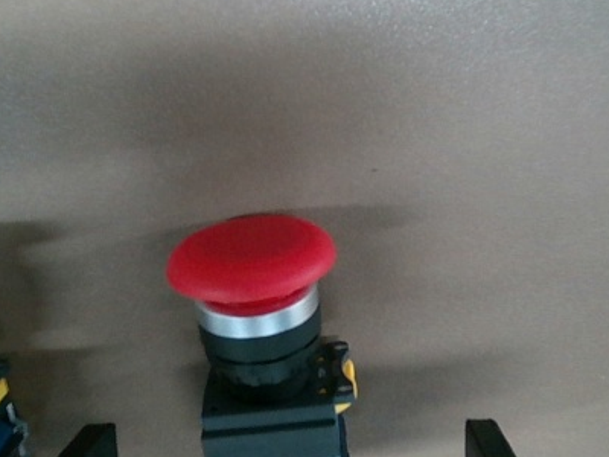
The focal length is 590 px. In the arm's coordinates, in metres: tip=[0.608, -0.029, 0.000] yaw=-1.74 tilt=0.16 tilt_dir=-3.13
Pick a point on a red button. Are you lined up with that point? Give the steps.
Red button: at (255, 264)
Where the gripper would land: (292, 431)
Offset right in the picture ≈ -0.006 m
Offset up in the picture ≈ 0.055 m
Picture right, in the arm's axes = (cos(yaw), sin(yaw)) = (cos(-1.74), sin(-1.74)) = (-0.168, -0.986)
Picture up, in the arm's axes = (-sin(yaw), cos(yaw)) = (0.986, -0.168)
Move = offset right × picture right + offset up × picture up = -0.006 × (-0.168, -0.986) + 0.055 × (0.986, -0.168) = (0.055, -0.003) m
Goal = tip + move = (0.608, -0.029) + (0.055, -0.003) = (0.663, -0.032) m
Length of the move = √(0.055² + (-0.003)²) = 0.055 m
Lined up (within 0.02 m)? 0.055 ≥ 0.02, so no
